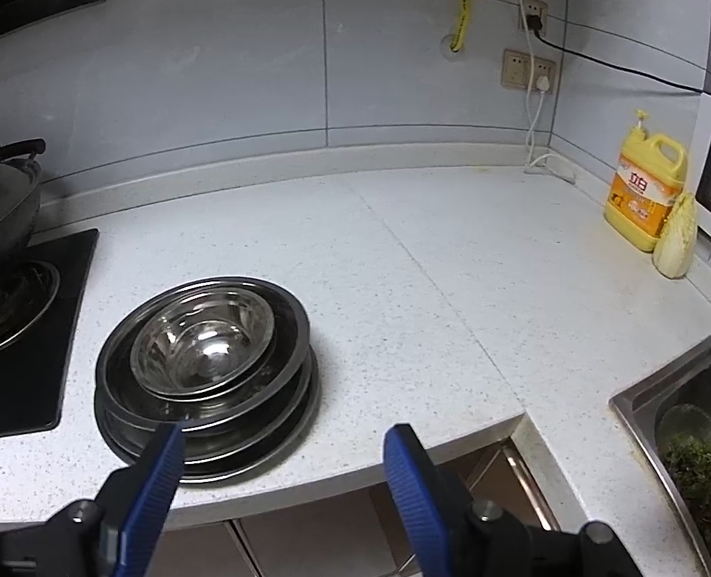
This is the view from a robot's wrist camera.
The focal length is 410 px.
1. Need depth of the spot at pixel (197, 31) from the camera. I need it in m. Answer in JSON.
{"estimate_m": 0.515}
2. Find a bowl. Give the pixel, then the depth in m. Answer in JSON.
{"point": [202, 351], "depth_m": 0.347}
